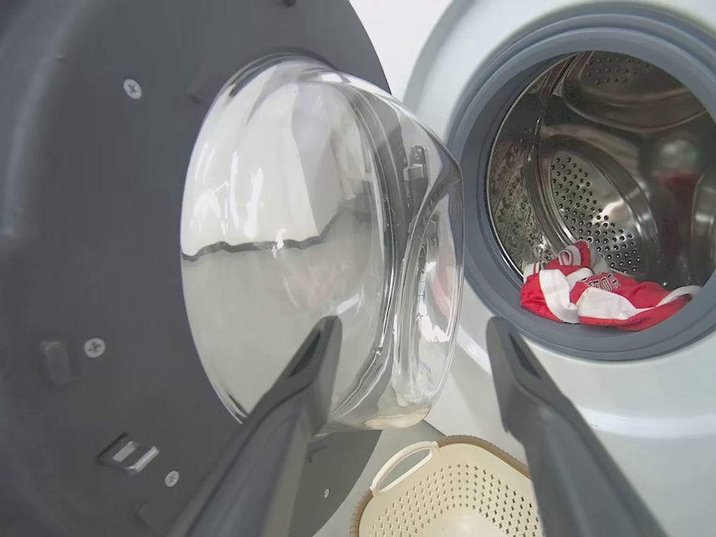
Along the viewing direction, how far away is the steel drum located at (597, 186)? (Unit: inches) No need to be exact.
25 inches

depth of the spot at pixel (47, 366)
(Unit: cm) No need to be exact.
13 centimeters

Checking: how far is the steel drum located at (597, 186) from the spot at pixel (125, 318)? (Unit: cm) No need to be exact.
73 centimeters

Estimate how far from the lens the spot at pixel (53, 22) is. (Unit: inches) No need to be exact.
5 inches

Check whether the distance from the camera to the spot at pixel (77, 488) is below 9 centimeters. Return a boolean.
False

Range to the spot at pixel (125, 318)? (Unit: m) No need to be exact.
0.16 meters

